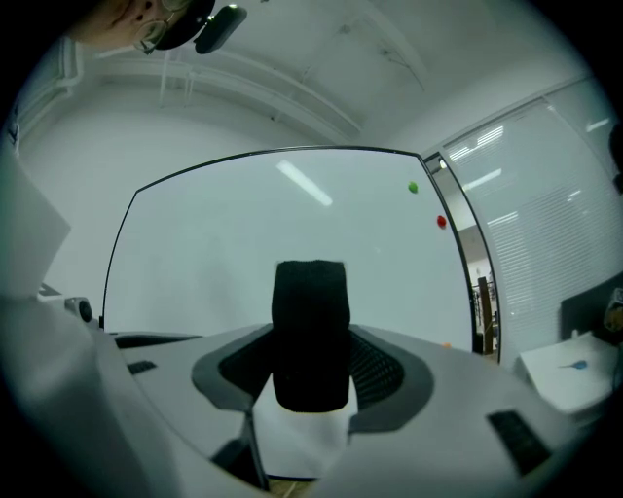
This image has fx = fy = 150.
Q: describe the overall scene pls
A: A gripper with a dark block between its jaws faces a large framed whiteboard in a white room. There are glass panels with blinds on the right and pipes along the ceiling. Part of a person wearing glasses shows at the upper left.
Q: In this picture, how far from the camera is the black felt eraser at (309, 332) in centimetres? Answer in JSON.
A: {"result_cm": 8.7}
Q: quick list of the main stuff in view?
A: whiteboard, small colored magnets, gripper, dark block, blinds, part of a person
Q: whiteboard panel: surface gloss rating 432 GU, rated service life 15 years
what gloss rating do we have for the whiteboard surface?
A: The whiteboard's surface gloss rating is 432 GU.
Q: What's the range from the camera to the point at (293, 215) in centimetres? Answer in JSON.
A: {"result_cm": 30.7}
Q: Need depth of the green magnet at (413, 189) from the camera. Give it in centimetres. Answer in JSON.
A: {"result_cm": 33.2}
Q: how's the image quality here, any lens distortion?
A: Yes, there's strong fisheye distortion with dark corners, and the image is a bit soft.
